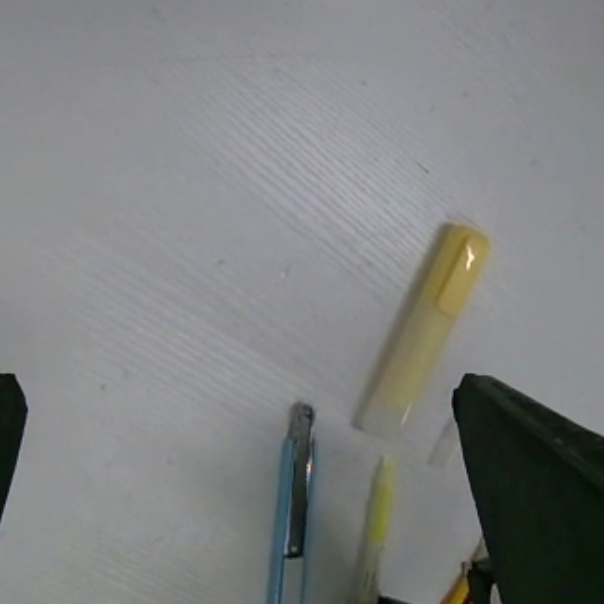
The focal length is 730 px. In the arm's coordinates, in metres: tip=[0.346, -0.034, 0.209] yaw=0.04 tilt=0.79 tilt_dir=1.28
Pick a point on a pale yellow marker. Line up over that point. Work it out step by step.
Pale yellow marker: pixel (420, 326)
Spot straight below the gripper: (123, 282)
Gap right in the image ≈ 0.149 m
Gap up in the image ≈ -0.028 m
Image right, in the arm's axes = (cos(yaw), sin(yaw)) = (cos(0.04), sin(0.04)) = (0.999, 0.040)
Image up, in the arm's axes = (-sin(yaw), cos(yaw)) = (-0.040, 0.999)
Move = gap right × image right + gap up × image up = 0.149 × (0.999, 0.040) + (-0.028) × (-0.040, 0.999) = (0.150, -0.022) m
Goal = tip + move = (0.346, -0.034) + (0.150, -0.022) = (0.496, -0.056) m
Distance to move = √(0.150² + (-0.022)²) = 0.152 m
Lined up before moving (within 0.02 m)? 0.152 ≥ 0.02, so no
